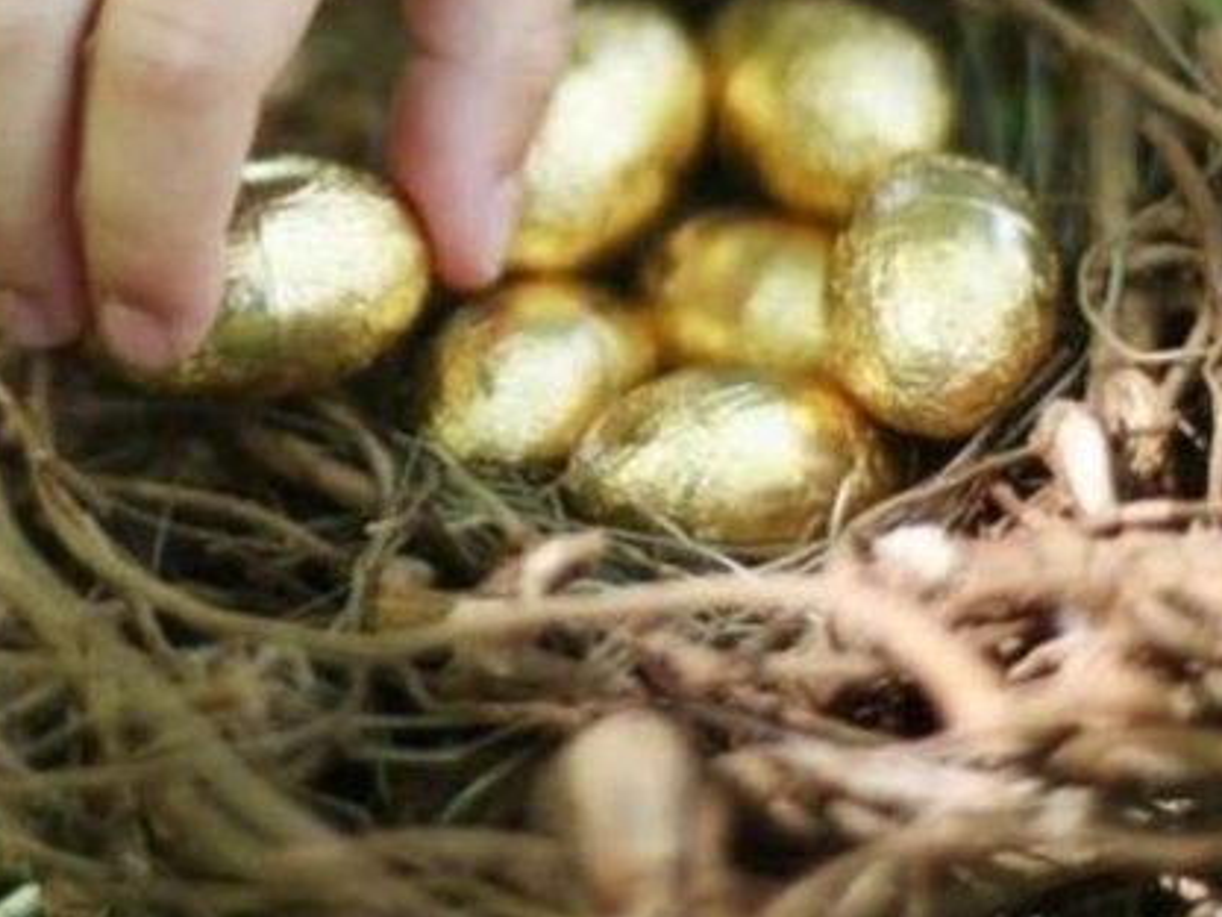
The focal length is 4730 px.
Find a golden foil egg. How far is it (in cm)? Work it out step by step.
Pixel: (729, 459)
Opposite edges: (574, 459), (888, 457)
Size in pixels = √((888 - 574)² + (459 - 457)²) = 314 px
Physical size ≈ 2.8 cm
Distance = focal length · physical size / size in pixels = 4730 · 2.8 / 314 = 42.2 cm
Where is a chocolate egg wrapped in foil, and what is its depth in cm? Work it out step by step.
Pixel: (304, 286)
Opposite edges: (215, 392), (386, 186)
Size in pixels = √((386 - 215)² + (392 - 186)²) = 268 px
Physical size ≈ 2.4 cm
Distance = focal length · physical size / size in pixels = 4730 · 2.4 / 268 = 42.4 cm
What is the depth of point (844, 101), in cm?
46.1
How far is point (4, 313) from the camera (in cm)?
42.0
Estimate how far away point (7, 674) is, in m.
0.399
